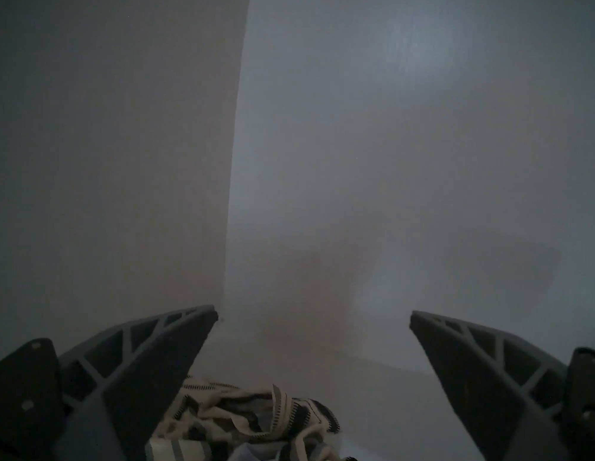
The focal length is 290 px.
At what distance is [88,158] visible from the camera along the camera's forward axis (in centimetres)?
18.9

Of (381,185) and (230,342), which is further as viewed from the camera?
(230,342)

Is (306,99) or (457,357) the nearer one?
(457,357)

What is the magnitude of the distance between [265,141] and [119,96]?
203 mm

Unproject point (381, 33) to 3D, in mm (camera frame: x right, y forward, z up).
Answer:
(96, 307, 230)

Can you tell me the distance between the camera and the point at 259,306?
18.43 inches

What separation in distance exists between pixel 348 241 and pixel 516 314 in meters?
0.271

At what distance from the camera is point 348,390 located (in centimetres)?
41.2

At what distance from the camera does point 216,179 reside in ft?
1.221

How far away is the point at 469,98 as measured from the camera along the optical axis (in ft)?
1.007

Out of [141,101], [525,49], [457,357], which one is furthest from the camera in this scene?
[525,49]

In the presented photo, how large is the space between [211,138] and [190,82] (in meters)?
0.075

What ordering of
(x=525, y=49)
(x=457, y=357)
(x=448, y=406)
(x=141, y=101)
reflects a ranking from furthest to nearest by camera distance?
1. (x=448, y=406)
2. (x=525, y=49)
3. (x=141, y=101)
4. (x=457, y=357)

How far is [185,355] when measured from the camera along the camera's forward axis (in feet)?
0.296

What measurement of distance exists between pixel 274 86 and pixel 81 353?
361 millimetres

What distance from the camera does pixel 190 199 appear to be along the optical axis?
12.80 inches

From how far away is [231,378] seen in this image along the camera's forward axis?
0.406m

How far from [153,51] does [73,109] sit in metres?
0.089

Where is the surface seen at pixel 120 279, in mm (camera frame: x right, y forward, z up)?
(-157, 246, -43)

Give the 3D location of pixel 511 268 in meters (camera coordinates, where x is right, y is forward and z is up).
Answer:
(0.290, 0.355, -0.052)

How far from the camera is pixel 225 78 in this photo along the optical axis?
33.1 centimetres

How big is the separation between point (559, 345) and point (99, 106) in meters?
0.638

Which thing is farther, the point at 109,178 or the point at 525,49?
the point at 525,49
